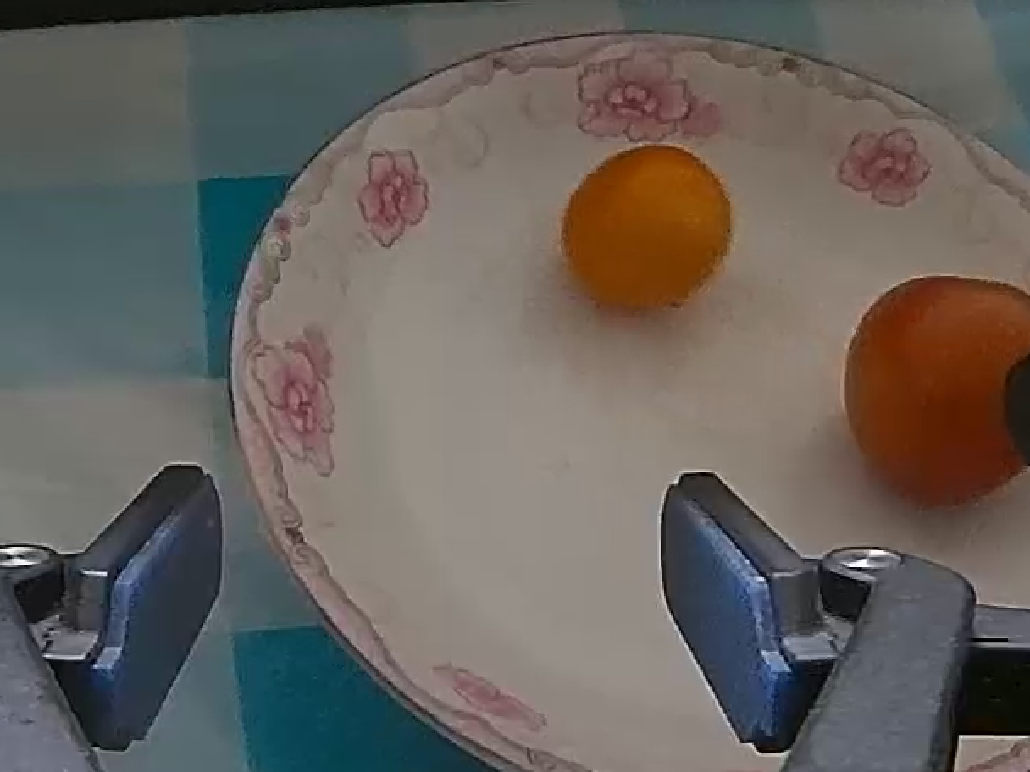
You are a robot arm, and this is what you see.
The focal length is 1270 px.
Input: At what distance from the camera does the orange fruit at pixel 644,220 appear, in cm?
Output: It's about 24.5 cm away.
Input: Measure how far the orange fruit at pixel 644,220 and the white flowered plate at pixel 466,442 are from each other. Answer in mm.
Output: Just about 55 mm.
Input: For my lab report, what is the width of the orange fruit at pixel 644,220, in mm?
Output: About 34 mm.
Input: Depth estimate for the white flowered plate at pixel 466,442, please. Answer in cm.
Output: It's about 23.6 cm away.
